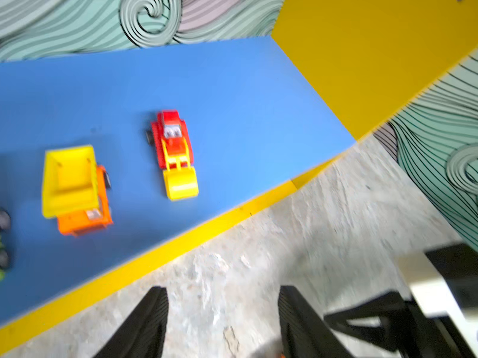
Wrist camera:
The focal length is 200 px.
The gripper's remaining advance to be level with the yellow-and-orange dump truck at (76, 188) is 4.5 cm.
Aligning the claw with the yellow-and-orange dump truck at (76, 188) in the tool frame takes 8.9 cm left and 3.0 cm up.
